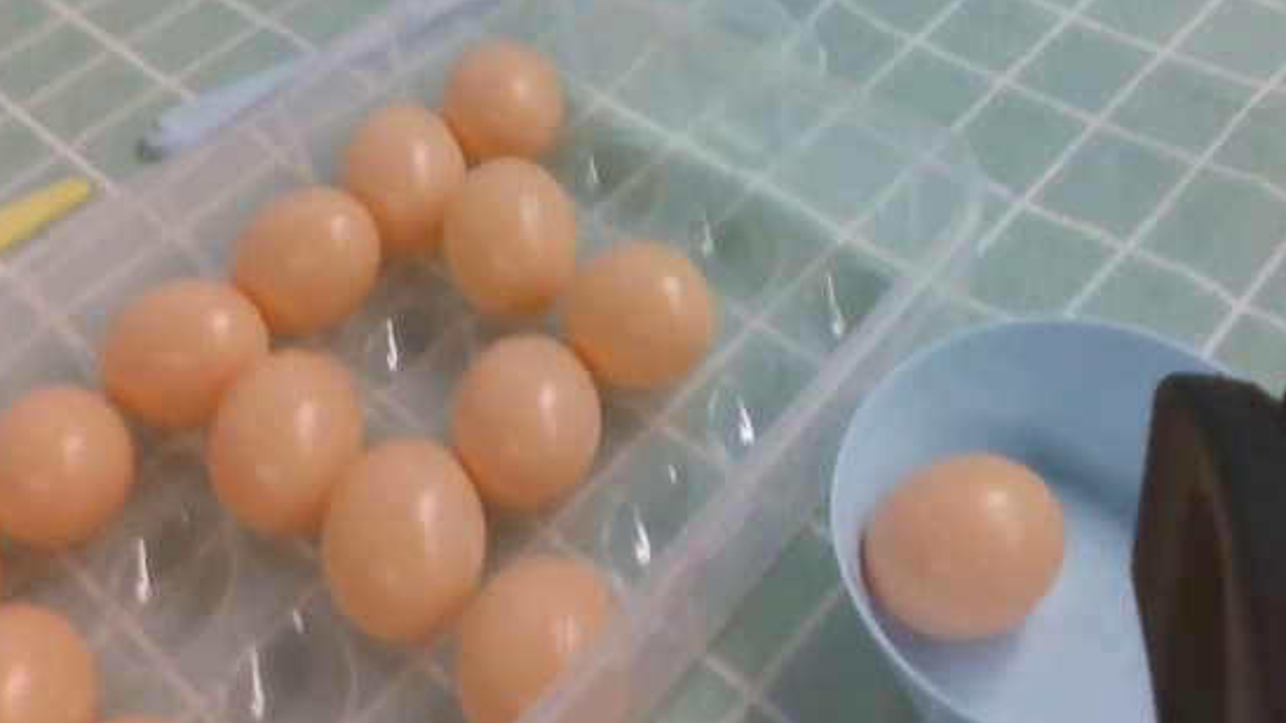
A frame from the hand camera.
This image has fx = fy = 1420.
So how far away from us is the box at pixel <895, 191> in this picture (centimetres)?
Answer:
48.1cm
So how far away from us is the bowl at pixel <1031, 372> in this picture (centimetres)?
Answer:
40.1cm
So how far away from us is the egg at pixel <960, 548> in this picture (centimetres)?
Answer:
35.4cm
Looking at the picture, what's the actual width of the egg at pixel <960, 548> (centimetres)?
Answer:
4.5cm
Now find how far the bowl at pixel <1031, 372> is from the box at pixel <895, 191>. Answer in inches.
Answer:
3.9in
